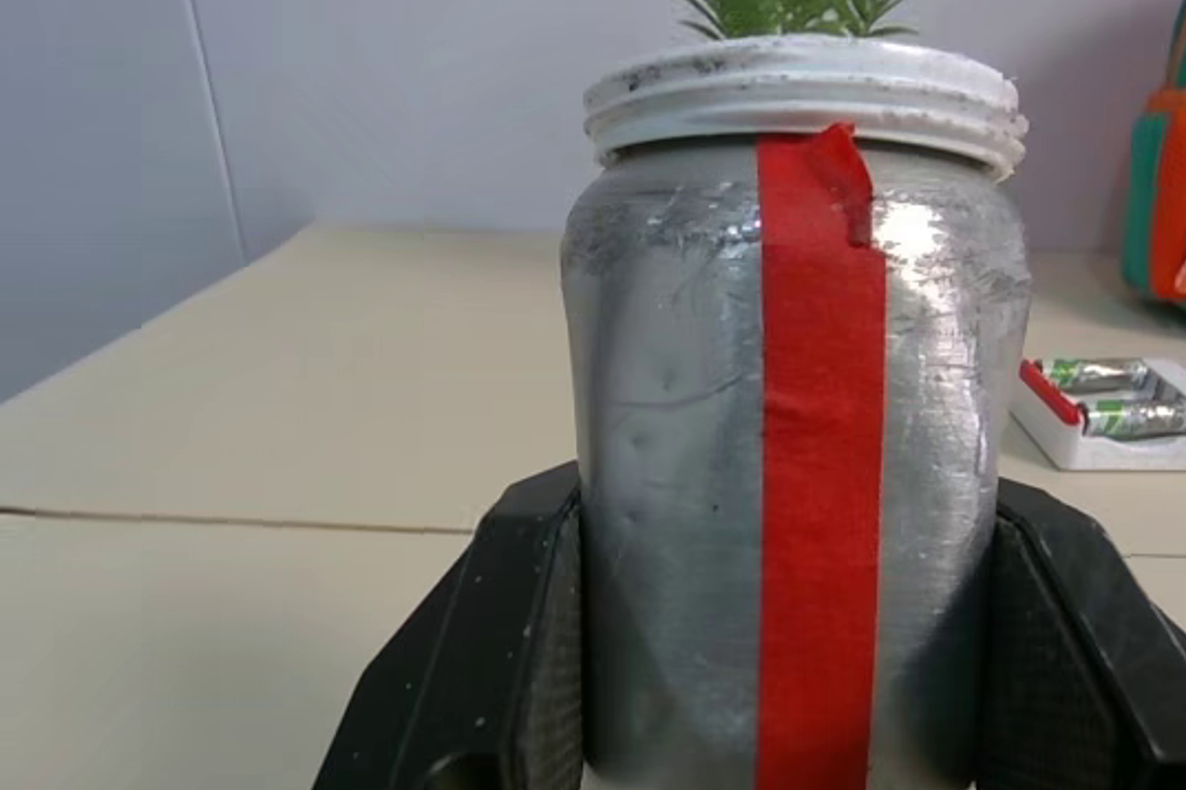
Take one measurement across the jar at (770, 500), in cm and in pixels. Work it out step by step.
Actual size ~ 3.6 cm
Edge pixels: (584, 499), (992, 503)
Apparent size = sqrt((992 - 584)**2 + (503 - 499)**2) = 408 px
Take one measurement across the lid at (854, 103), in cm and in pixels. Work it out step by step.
Actual size ~ 3.8 cm
Edge pixels: (588, 92), (1016, 111)
Apparent size = sqrt((1016 - 588)**2 + (111 - 92)**2) = 428 px
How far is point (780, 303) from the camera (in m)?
0.07
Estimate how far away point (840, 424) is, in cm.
7.0
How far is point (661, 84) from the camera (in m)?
0.07
